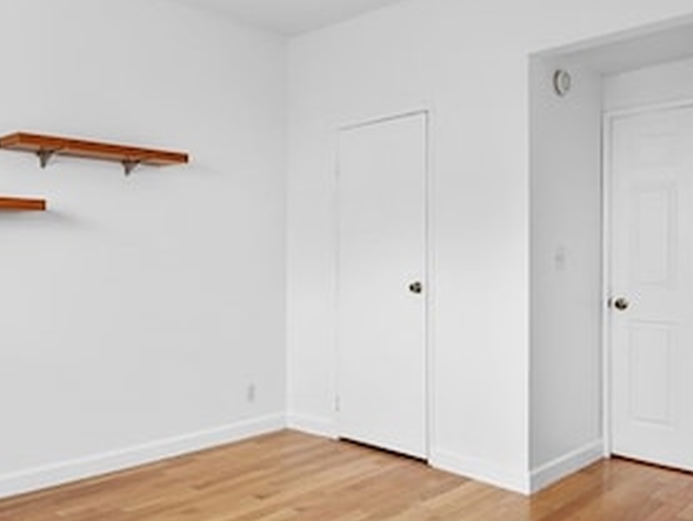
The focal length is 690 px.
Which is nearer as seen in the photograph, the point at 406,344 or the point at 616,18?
the point at 616,18

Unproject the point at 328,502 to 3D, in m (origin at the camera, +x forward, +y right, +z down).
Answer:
(3.39, -0.09, 1.19)

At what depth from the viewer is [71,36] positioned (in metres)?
3.61

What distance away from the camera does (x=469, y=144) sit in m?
3.88

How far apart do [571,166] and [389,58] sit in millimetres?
1275

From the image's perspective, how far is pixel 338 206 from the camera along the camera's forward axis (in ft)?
15.0

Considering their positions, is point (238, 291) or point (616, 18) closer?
point (616, 18)

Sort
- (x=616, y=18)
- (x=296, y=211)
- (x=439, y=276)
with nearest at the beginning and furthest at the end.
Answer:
(x=616, y=18)
(x=439, y=276)
(x=296, y=211)

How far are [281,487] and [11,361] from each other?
1.51 m

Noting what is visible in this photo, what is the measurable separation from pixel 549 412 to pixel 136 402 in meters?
2.31

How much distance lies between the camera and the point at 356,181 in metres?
4.45

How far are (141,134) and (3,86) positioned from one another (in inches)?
31.0

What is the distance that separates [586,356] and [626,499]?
0.90 metres

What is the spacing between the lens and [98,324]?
3747 millimetres

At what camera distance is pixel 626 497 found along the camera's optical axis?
353 centimetres

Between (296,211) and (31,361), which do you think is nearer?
(31,361)

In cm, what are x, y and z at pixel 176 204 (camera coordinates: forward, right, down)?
(413, -104, -34)

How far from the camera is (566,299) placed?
13.0 ft

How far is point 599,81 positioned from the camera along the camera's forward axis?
4.22m

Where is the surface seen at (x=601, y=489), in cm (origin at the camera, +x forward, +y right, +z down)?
(365, 132, 120)

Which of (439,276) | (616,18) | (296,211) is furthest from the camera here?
(296,211)

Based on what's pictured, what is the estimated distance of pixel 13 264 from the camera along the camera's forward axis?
3.40 meters

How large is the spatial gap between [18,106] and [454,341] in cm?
264
